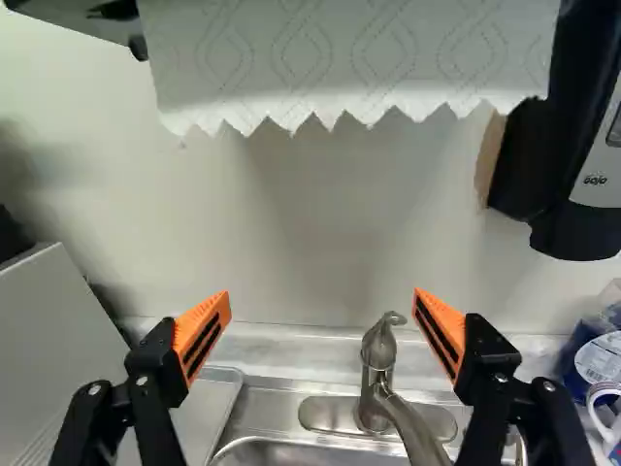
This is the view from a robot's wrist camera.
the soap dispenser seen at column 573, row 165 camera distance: 20.0 cm
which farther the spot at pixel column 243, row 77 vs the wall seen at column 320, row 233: The wall seen at column 320, row 233
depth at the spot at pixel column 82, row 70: 29.2 cm
